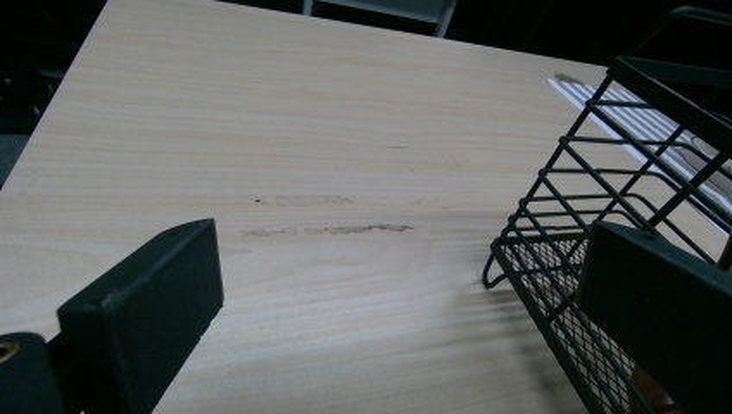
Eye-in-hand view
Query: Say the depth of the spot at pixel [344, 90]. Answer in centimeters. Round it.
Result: 34 centimeters.
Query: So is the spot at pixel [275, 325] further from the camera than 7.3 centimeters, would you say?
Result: Yep.
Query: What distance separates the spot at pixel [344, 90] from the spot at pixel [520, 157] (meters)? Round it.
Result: 0.17 meters.
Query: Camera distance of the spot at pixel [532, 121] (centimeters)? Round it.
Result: 38 centimeters.
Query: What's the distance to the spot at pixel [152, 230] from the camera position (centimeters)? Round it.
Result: 19 centimeters.
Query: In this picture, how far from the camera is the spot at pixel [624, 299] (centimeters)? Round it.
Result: 8 centimeters.
